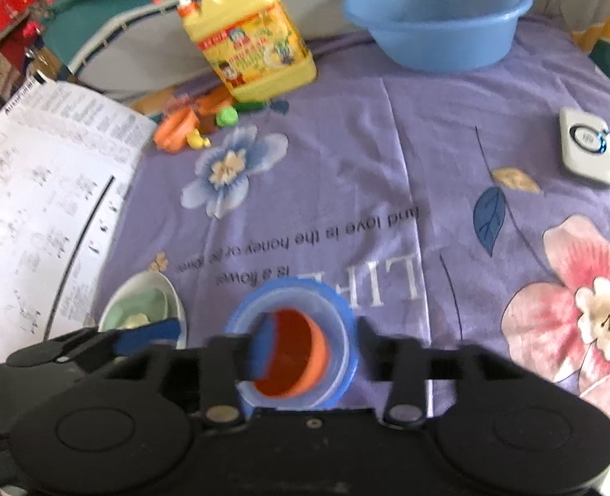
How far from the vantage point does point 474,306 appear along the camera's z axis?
0.653ft

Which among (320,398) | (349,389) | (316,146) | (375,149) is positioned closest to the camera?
(320,398)

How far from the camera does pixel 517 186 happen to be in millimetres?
222

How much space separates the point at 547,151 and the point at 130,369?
343mm

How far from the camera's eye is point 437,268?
0.226 metres

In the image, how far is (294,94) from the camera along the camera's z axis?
44.5 cm

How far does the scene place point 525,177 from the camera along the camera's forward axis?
22.2 centimetres

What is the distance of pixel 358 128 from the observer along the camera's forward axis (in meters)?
0.343

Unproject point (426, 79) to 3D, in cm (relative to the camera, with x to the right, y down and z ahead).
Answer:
(15.4, -21.6, 33.6)

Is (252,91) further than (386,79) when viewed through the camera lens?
Yes

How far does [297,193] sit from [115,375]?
0.283m

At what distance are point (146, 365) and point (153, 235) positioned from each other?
394 millimetres

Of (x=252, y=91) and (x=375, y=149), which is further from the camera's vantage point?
(x=252, y=91)

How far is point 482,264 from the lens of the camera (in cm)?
21.0

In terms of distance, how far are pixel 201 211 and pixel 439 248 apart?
296 millimetres

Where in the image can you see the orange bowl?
(301, 348)

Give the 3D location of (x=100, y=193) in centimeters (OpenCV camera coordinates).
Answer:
(-42.4, -11.2, 53.7)

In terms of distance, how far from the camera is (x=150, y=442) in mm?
43
